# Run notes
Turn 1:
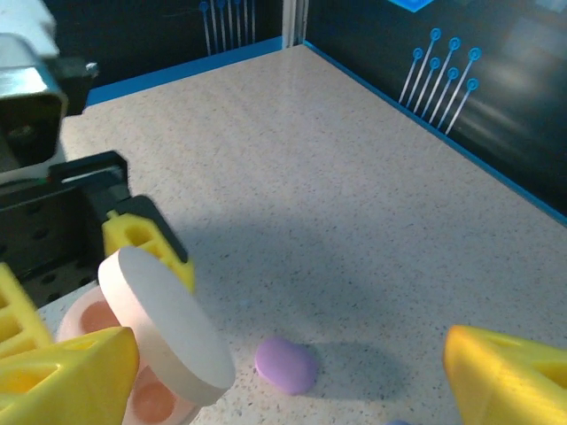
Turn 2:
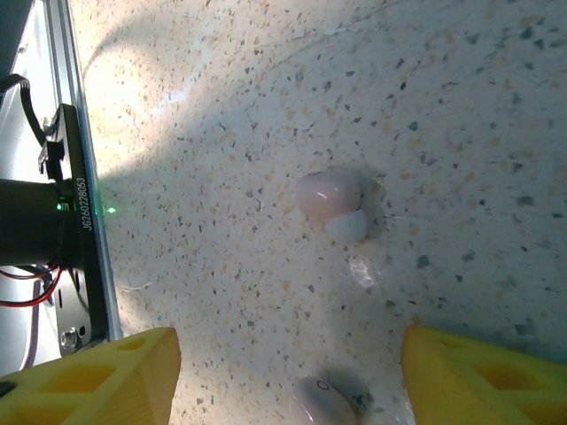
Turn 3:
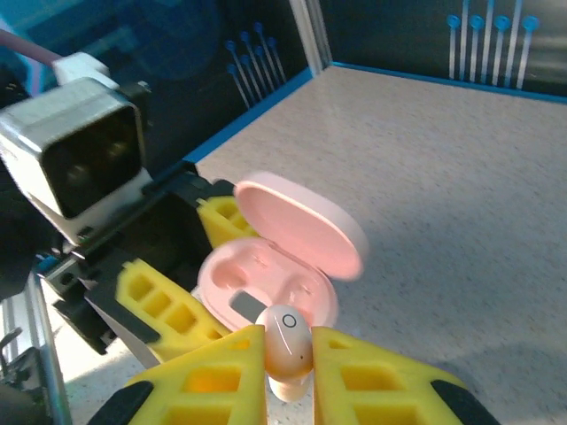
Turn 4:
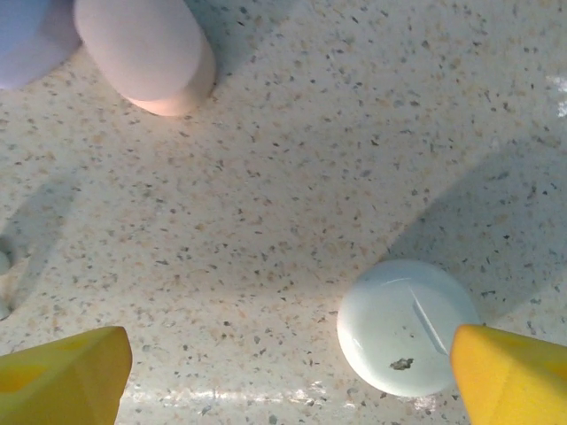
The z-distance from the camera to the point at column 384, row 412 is 13.7 cm.
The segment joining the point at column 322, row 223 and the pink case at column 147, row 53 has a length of 9.2 cm.
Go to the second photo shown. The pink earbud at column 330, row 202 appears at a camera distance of 10.3 cm.
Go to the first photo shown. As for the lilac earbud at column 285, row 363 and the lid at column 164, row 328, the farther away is the lilac earbud.
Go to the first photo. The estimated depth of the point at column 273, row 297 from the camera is 38.6 cm.
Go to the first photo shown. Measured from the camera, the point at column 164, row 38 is 65.8 cm away.
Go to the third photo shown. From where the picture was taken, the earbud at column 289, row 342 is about 9.0 cm away.
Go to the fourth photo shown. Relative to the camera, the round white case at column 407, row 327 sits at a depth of 11.7 cm.
